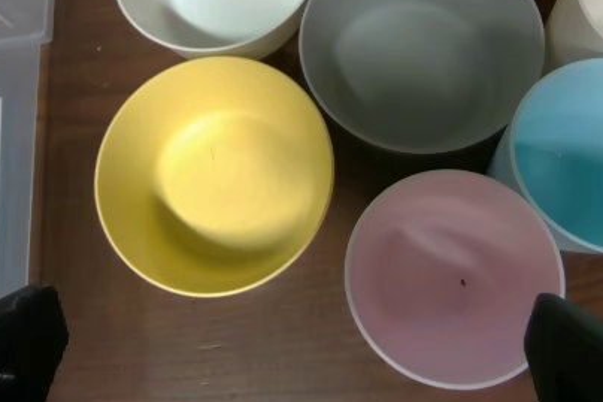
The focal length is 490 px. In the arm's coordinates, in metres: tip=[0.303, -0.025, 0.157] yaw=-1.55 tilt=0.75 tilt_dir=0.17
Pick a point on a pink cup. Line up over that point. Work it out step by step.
Pink cup: at (452, 259)
Going straight down, the gripper lands at: (331, 315)
Error right in the image ~ 0.063 m
Error up in the image ~ 0.028 m
Image right, in the arm's axes = (cos(yaw), sin(yaw)) = (cos(-1.55), sin(-1.55)) = (0.021, -1.000)
Image up, in the arm's axes = (-sin(yaw), cos(yaw)) = (1.000, 0.021)
Move = error right * image right + error up * image up = 0.063 * (0.021, -1.000) + 0.028 * (1.000, 0.021) = (0.029, -0.062) m
Target = tip + move = (0.303, -0.025) + (0.029, -0.062) = (0.332, -0.087) m
Distance to move = sqrt(0.029**2 + (-0.062)**2) = 0.068 m
Lined up before the move (within 0.02 m)? 0.068 >= 0.02, so no
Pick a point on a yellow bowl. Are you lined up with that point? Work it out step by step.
Yellow bowl: at (214, 177)
Going straight down, the gripper lands at: (331, 315)
Error right in the image ~ -0.065 m
Error up in the image ~ 0.074 m
Image right, in the arm's axes = (cos(yaw), sin(yaw)) = (cos(-1.55), sin(-1.55)) = (0.021, -1.000)
Image up, in the arm's axes = (-sin(yaw), cos(yaw)) = (1.000, 0.021)
Move = error right * image right + error up * image up = -0.065 * (0.021, -1.000) + 0.074 * (1.000, 0.021) = (0.073, 0.067) m
Target = tip + move = (0.303, -0.025) + (0.073, 0.067) = (0.376, 0.042) m
Distance to move = sqrt(0.073**2 + 0.067**2) = 0.099 m
Lined up (within 0.02 m)? 0.099 >= 0.02, so no
